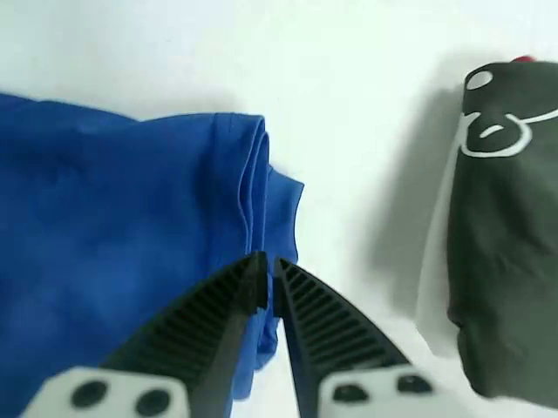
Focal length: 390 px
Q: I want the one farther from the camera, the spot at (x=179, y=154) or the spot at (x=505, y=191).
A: The spot at (x=179, y=154)
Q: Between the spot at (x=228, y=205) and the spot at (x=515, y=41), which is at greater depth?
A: The spot at (x=515, y=41)
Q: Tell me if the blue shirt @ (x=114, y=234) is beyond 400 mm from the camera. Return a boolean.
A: False
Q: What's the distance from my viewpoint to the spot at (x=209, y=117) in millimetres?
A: 182 mm
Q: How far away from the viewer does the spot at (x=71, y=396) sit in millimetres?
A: 70 mm
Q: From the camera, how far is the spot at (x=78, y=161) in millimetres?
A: 186 mm
